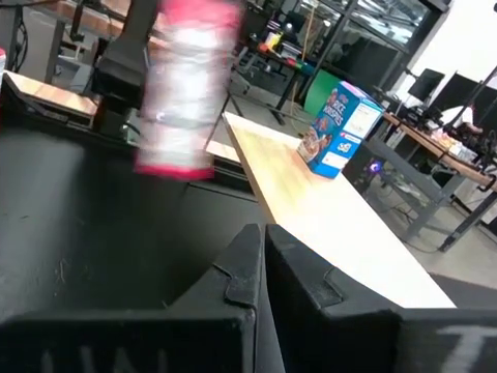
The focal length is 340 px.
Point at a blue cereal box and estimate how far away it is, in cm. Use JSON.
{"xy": [350, 113], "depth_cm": 44.4}
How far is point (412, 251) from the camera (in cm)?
295.9
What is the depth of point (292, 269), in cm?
7.4
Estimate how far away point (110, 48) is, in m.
0.50
